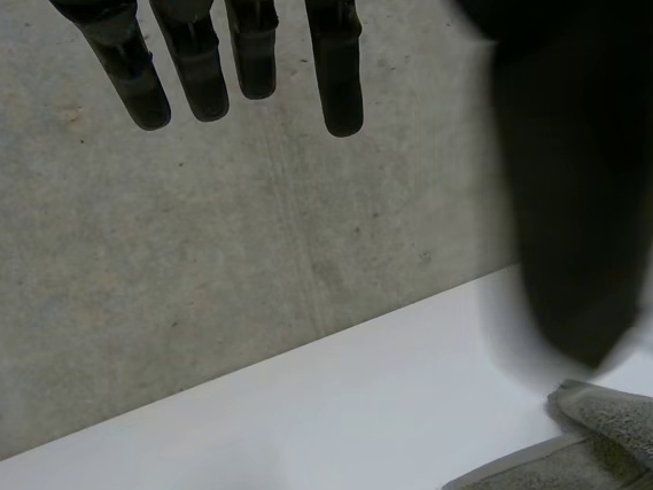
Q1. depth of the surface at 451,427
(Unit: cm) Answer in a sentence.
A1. From where the picture was taken, the surface at 451,427 is about 46.0 cm away.

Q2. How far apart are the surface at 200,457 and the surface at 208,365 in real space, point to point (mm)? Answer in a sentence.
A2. The estimated distance from the surface at 208,365 to the surface at 200,457 is 179 mm.

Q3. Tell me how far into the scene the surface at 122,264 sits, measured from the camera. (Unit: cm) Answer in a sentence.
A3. From where the picture was taken, the surface at 122,264 is about 62.5 cm away.

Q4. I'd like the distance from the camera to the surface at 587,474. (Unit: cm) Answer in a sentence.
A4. Along the camera's viewing axis, the surface at 587,474 is 35.7 cm out.

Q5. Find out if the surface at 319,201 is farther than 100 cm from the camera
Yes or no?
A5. no

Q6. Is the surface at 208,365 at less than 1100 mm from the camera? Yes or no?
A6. yes

